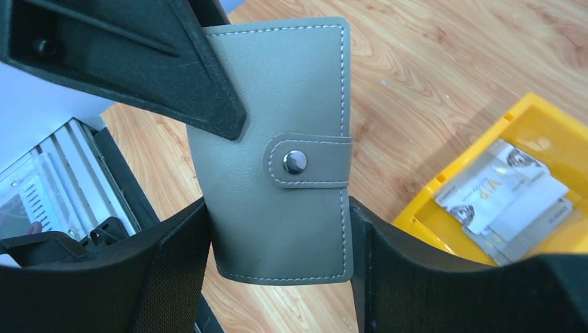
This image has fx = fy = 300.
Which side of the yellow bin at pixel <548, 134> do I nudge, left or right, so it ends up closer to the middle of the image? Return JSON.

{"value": "right"}

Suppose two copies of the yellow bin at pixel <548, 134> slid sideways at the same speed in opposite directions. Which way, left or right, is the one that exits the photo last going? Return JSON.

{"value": "left"}

